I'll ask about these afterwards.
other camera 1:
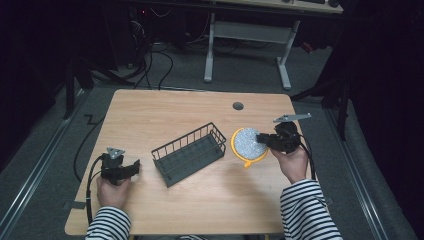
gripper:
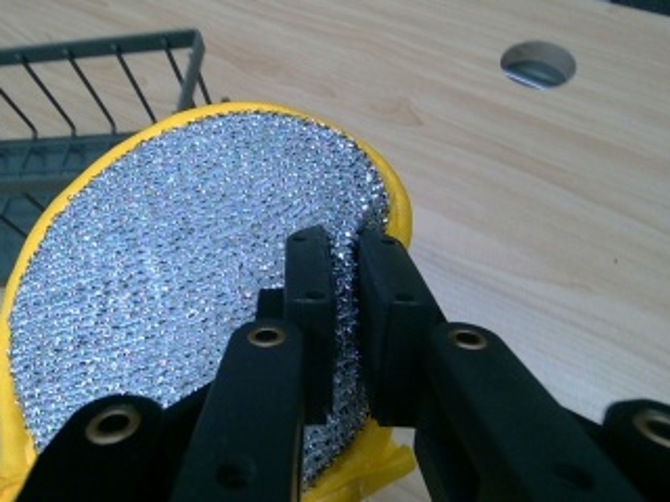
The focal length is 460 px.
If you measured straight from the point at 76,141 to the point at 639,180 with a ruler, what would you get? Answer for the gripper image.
About 37.1 centimetres.
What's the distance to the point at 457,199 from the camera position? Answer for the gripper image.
About 28.0 centimetres.
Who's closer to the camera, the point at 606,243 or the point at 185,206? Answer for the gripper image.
The point at 185,206.
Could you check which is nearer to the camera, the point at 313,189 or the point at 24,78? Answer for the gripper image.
The point at 313,189.
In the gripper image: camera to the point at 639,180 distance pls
About 27.8 centimetres.
